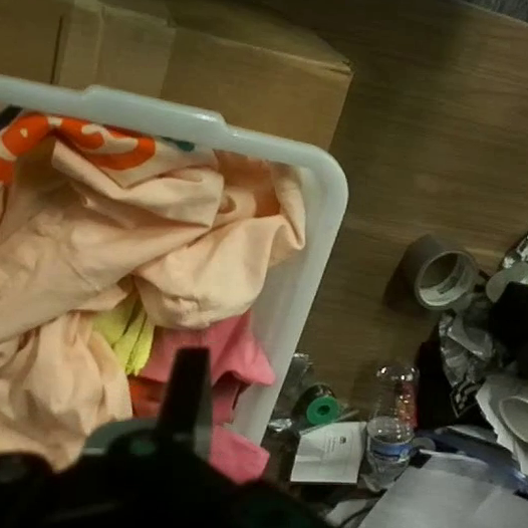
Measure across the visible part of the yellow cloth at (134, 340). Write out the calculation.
Physical size ≈ 4.4 cm
Edges: (113, 307), (147, 361)
Size in the image = √((147 - 113)² + (361 - 307)²) = 64 px
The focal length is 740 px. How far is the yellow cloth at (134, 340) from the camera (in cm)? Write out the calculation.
Distance = focal length × physical size / size in the image = 740 × 4.4 / 64 = 50.9 cm
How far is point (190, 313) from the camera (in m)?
0.473
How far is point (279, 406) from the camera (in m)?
1.010
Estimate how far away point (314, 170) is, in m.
0.466
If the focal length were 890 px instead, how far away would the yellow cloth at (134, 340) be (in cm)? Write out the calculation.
Distance = focal length × physical size / size in the image = 890 × 4.4 / 64 = 61.2 cm
